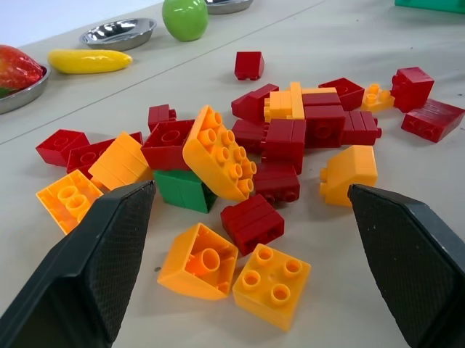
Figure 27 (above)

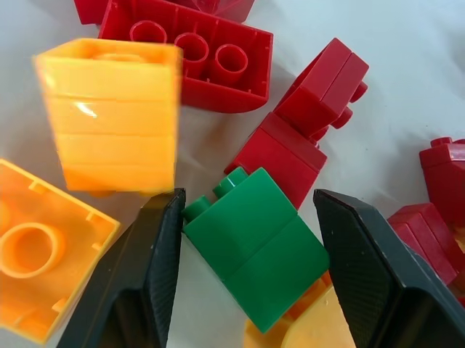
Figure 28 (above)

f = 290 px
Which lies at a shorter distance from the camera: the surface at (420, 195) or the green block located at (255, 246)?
The green block located at (255, 246)

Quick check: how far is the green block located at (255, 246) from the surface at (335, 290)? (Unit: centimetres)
2.8 cm

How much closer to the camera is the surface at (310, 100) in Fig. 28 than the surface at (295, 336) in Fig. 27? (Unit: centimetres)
2.9 cm

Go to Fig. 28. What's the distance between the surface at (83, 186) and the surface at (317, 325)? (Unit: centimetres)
8.2 cm

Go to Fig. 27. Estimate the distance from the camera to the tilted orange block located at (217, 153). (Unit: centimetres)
17.3 cm

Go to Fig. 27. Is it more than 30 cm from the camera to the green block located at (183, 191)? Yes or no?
No

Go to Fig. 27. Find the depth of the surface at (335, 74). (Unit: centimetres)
34.5 cm

